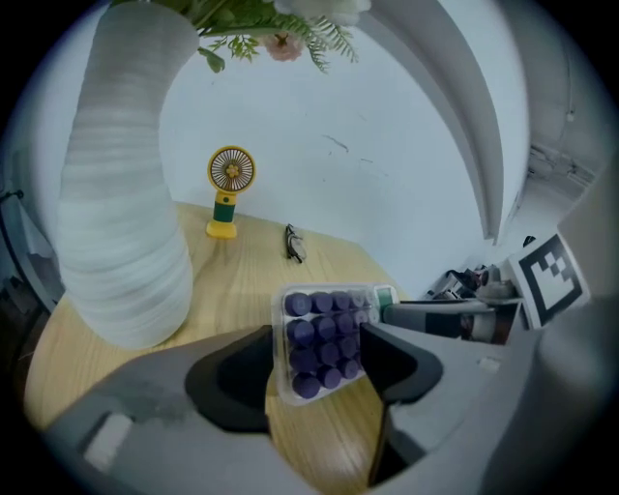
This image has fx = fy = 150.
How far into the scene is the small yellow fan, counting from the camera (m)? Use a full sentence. The z-distance from the camera to the small yellow fan is 0.205 metres.
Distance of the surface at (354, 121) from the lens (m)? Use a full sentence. The z-distance from the camera to the surface at (354, 121) is 0.286 metres.
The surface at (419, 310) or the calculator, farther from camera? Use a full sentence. I don't see any calculator in this image.
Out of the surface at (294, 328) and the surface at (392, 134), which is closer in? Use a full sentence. In this photo, of the surface at (294, 328) and the surface at (392, 134), the one closer to the camera is the surface at (294, 328).
